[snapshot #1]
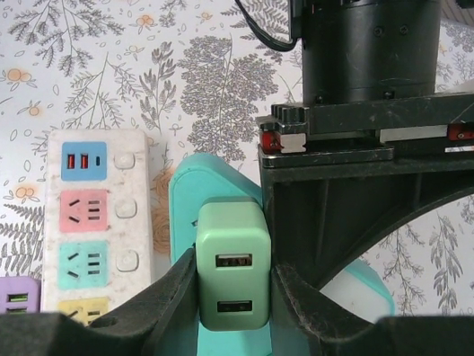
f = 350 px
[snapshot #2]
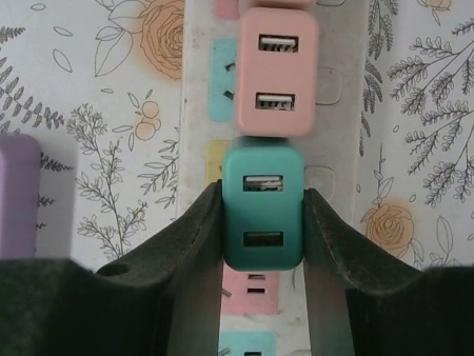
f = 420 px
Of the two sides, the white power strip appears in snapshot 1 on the left.
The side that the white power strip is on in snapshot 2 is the right.
